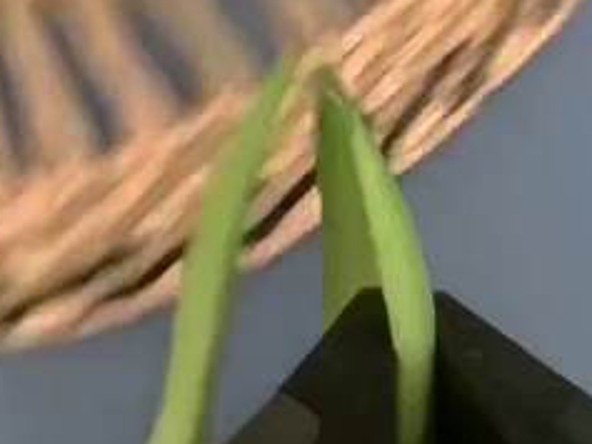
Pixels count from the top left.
Can you tell how far point [320, 36] is from the camera? -> 16.1cm
please estimate depth for point [178, 402] -> 15.3cm
What is the distance between the camera and point [560, 88]? -> 16.7cm
distance camera point [483, 133] -> 16.6cm
What's the 3D distance point [320, 36] to point [560, 88]? -> 5.2cm
What's the distance to point [570, 16] from the camera position? -> 16.8cm
At what distance from the camera does point [483, 51] appear? -> 16.3cm
